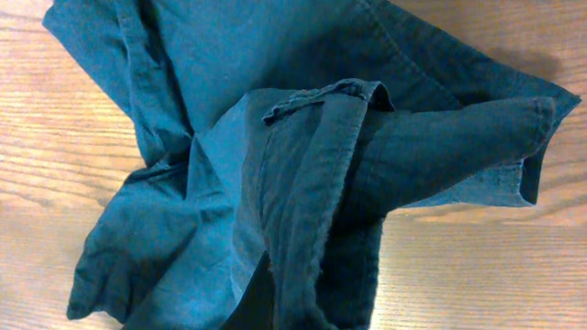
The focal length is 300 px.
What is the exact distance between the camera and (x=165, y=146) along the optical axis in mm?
312

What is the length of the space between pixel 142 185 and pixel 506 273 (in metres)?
0.373

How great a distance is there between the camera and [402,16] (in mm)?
257

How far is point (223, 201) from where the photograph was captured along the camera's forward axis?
0.311 meters

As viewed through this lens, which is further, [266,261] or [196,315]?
[196,315]

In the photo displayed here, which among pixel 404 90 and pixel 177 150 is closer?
pixel 404 90

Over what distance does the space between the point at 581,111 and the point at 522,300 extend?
17.8 centimetres

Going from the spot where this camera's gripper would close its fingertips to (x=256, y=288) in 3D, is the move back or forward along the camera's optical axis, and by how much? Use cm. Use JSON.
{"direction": "back", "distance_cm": 2.7}

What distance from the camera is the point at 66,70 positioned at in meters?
0.323

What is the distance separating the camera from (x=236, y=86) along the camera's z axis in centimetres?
29.4

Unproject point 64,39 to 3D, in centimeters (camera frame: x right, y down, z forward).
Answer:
(-23.5, -12.9, 30.6)

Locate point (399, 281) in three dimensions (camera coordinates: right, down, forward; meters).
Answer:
(0.109, 0.119, 0.297)

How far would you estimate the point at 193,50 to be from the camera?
295mm

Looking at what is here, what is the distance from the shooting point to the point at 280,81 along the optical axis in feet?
0.936

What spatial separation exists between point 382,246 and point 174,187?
0.223m

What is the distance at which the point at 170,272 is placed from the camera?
33.7cm

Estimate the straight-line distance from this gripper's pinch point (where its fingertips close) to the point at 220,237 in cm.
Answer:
24.1

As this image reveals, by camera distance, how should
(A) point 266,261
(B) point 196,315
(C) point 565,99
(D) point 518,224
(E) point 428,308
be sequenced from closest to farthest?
(A) point 266,261
(C) point 565,99
(D) point 518,224
(E) point 428,308
(B) point 196,315

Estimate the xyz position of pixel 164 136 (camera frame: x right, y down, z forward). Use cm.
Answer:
(-13.1, -2.9, 30.9)

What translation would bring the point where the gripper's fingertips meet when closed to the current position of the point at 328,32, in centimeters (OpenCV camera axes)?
(3.5, -15.4, 17.4)

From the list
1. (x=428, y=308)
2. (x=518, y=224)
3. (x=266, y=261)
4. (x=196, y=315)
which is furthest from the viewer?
(x=196, y=315)

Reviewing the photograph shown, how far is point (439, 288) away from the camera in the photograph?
29.1 cm

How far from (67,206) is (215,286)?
0.203 m

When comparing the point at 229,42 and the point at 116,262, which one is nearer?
the point at 229,42

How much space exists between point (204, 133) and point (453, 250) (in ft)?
0.891

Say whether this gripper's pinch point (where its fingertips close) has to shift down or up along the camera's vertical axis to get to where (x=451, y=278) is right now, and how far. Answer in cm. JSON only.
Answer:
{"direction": "down", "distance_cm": 7.7}

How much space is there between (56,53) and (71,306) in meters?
0.292
